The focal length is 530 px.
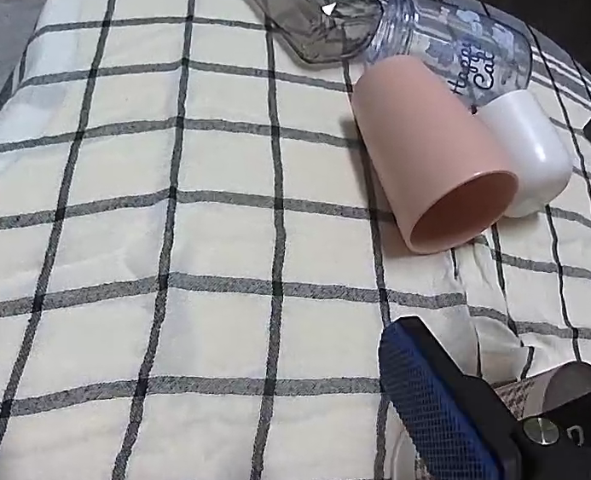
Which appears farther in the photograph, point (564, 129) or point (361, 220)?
point (564, 129)

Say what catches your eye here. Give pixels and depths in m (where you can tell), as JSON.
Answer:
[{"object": "clear bottle", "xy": [464, 47]}, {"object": "white cup", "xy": [528, 153], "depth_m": 0.312}, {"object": "cloth", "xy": [140, 196], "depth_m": 0.267}, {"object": "grey glass", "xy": [310, 8]}, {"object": "pink cup", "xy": [430, 153], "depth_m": 0.270}]

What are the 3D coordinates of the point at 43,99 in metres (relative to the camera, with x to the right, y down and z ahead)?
(-0.149, -0.083, 0.278)

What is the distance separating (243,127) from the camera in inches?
12.40

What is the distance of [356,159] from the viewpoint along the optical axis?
0.33 metres

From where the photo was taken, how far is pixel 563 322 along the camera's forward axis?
0.32 metres

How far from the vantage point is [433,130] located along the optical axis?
27.6 cm

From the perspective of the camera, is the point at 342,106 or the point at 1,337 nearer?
the point at 1,337

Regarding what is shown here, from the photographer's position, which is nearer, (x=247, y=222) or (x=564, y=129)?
(x=247, y=222)

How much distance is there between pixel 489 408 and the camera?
3.47 inches

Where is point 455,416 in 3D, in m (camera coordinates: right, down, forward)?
(0.030, 0.032, 0.088)

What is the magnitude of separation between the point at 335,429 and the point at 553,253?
0.22m

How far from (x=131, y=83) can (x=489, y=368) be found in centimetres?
27.6

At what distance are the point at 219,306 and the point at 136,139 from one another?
0.11 metres

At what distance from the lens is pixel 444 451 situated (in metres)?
0.09

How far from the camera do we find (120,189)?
26.5 cm

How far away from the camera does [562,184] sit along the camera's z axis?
323mm

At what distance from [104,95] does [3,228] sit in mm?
109
